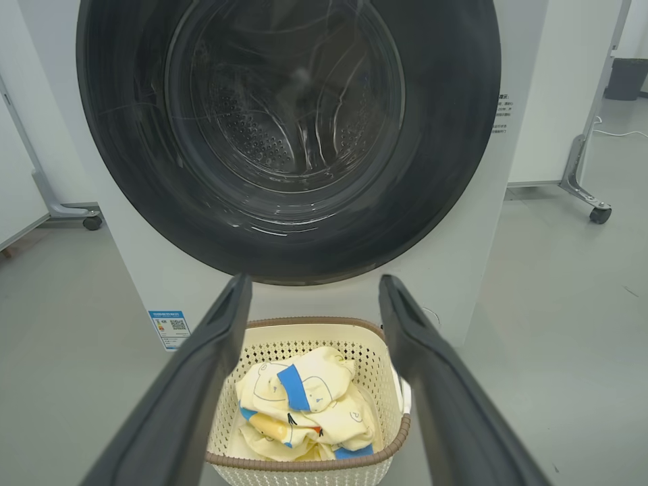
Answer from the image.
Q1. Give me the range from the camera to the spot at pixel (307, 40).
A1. 39.0 cm

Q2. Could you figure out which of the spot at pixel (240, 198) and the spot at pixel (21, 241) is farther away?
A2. the spot at pixel (21, 241)

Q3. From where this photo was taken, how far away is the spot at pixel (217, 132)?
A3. 44.9 cm

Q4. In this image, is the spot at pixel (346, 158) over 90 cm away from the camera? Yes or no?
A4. no

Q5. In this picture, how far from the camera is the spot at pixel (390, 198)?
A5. 43.7 cm

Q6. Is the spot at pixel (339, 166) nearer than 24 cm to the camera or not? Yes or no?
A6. no

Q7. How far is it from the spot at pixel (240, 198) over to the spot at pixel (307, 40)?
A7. 22.5 cm

